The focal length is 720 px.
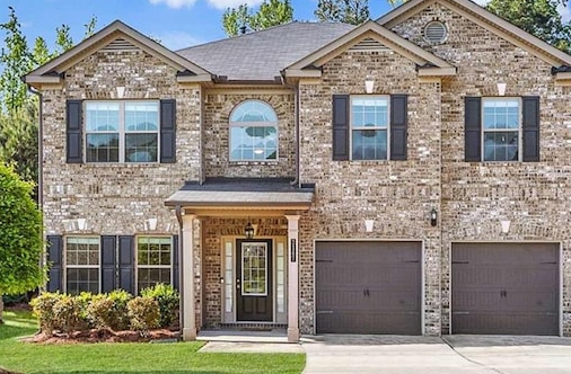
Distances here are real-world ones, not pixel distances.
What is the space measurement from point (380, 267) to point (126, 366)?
6116 mm

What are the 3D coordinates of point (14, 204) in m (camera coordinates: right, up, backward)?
(-4.30, -0.28, -11.53)

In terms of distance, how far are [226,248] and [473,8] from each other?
300 inches

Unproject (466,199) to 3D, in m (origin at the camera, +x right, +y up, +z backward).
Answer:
(3.89, -0.28, -15.49)

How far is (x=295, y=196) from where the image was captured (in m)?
14.5

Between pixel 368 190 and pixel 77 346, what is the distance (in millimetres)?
6572

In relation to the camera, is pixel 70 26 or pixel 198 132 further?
pixel 70 26

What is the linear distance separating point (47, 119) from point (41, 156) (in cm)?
80

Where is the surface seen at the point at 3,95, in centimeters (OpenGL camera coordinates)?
(-1268, 415, -3274)

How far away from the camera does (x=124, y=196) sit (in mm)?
15788

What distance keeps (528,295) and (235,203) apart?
21.8 ft

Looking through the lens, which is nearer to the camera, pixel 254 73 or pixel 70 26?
pixel 254 73

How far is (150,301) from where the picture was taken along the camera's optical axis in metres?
14.9

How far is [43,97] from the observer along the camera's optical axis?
15.9 metres

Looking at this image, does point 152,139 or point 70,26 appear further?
point 70,26

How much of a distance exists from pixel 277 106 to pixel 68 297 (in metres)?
6.03

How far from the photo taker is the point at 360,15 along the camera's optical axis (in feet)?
124

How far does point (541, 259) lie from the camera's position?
15.5 meters

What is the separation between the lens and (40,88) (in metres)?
15.9

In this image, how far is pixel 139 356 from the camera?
12552 mm

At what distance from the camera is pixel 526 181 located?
15.4 meters
